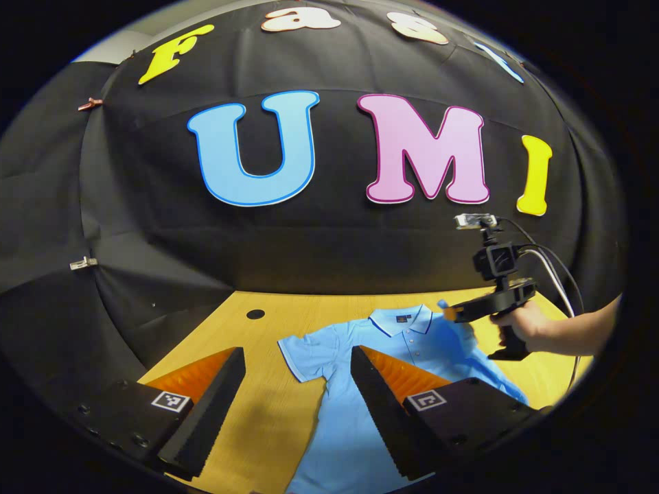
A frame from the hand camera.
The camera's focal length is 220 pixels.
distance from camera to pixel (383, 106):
404 millimetres
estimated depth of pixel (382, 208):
501 millimetres
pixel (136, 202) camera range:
479 millimetres
